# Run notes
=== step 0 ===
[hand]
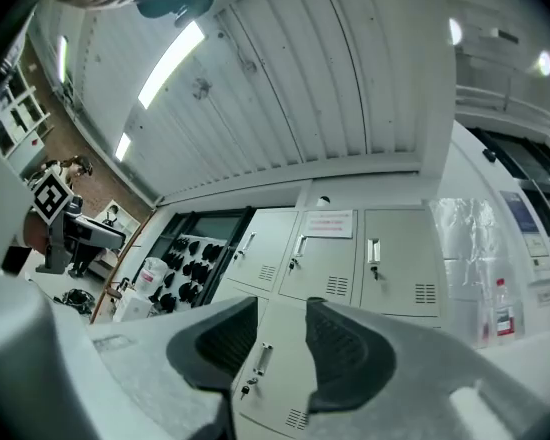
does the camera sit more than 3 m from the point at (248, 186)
No

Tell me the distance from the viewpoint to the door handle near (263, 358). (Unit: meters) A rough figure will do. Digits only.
0.4

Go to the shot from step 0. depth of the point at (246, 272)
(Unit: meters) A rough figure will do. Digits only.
0.7

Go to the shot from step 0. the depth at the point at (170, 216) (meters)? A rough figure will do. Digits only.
3.8

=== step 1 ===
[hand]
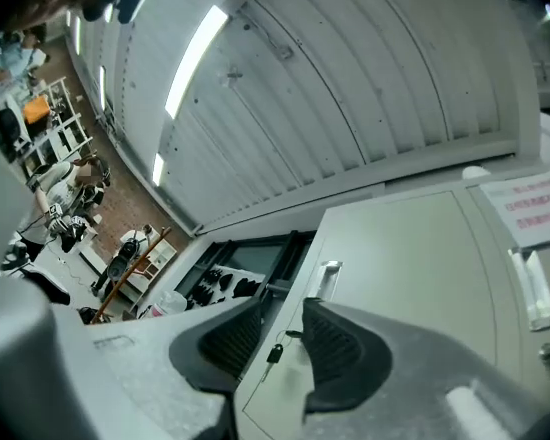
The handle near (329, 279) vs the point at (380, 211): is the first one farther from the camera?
No

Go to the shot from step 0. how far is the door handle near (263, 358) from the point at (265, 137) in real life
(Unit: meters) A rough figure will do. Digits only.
1.9

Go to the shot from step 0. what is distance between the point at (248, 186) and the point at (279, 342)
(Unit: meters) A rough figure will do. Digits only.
1.9

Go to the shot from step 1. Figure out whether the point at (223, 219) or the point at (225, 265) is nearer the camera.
point at (225, 265)

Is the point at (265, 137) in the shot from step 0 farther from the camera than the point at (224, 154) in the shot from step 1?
No

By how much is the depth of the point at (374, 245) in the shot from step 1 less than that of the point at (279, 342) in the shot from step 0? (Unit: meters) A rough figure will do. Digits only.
0.2

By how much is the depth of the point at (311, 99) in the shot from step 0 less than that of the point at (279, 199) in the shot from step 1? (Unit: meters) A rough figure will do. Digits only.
0.8

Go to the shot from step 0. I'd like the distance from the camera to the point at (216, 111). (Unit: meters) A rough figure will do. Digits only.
1.5

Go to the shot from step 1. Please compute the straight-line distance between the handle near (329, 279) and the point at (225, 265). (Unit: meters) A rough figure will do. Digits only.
2.8

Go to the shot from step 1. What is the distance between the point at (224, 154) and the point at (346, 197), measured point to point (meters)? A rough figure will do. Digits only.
1.6

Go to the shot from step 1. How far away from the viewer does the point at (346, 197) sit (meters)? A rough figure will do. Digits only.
1.2

